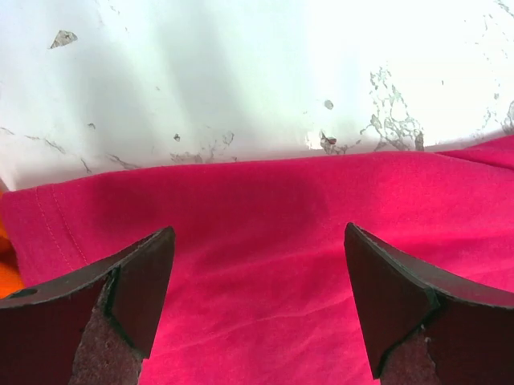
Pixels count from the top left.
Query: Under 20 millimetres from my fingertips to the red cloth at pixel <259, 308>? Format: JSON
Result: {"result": false}
